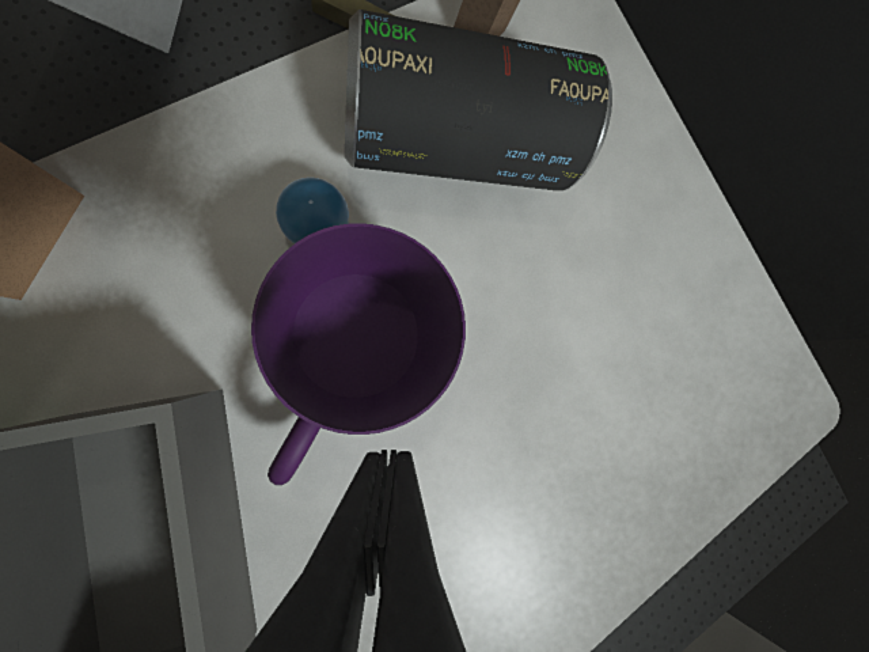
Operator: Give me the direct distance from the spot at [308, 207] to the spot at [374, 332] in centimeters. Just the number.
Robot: 7
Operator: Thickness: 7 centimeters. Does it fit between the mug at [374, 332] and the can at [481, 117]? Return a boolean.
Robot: False
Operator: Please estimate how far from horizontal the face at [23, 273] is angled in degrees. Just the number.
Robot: 90
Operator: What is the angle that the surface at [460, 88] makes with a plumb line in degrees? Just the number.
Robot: 71
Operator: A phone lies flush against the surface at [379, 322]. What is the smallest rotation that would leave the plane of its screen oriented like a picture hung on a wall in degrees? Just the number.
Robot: 90
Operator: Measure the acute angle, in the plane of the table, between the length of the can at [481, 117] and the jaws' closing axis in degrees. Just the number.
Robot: 3
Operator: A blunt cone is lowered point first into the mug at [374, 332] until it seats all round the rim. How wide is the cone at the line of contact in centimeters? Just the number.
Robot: 8
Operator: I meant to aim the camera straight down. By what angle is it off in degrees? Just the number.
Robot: 13
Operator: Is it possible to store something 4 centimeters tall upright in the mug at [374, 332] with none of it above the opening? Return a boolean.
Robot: True
